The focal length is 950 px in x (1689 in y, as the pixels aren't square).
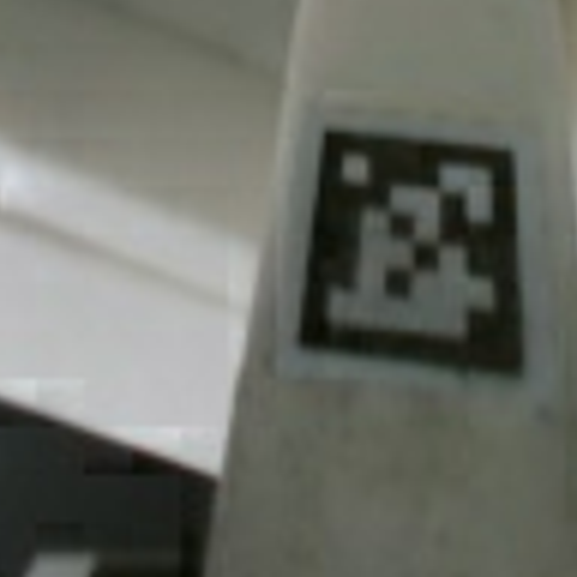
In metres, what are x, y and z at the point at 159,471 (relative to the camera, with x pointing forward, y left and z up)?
(0.201, 0.027, -0.021)

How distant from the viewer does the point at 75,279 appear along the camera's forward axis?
0.147 meters

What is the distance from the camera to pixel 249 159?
0.149 meters

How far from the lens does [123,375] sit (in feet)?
0.493

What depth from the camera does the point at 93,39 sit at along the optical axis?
153 mm

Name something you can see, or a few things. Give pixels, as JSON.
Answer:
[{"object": "leg", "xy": [417, 249]}]

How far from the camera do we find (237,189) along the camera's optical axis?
146mm

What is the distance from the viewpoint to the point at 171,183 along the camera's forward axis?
0.477ft

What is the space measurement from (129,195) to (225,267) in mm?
16

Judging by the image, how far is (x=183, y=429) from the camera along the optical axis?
153 millimetres

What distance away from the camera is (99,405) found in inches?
6.04

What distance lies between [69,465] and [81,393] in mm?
54

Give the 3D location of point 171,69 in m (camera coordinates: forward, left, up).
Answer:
(0.154, 0.019, 0.020)
